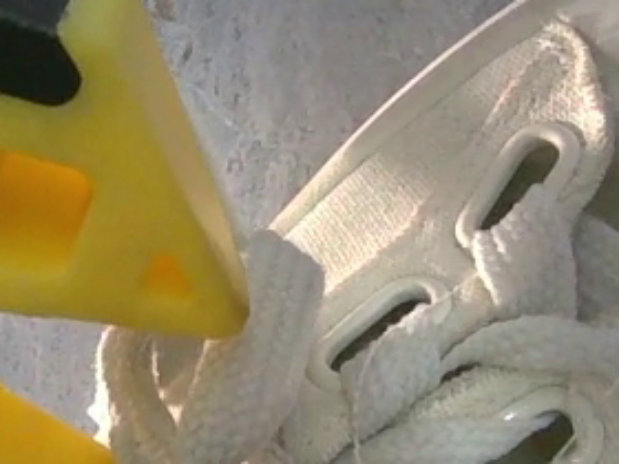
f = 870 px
closer to camera (the spot at (228, 250) vs the spot at (261, 5)):
The spot at (228, 250)
depth margin the spot at (613, 317) over the spot at (40, 104):
5.8 centimetres
the spot at (613, 317) to the spot at (261, 5) straight line:
12.4 centimetres
depth at the spot at (337, 297):
13.1 centimetres
Euclidean distance the spot at (228, 250) to the spot at (337, 297):
4.6 centimetres
Euclidean distance the spot at (529, 237) to the spot at (40, 104):
8.1 centimetres
depth of the spot at (529, 237):
12.6 centimetres
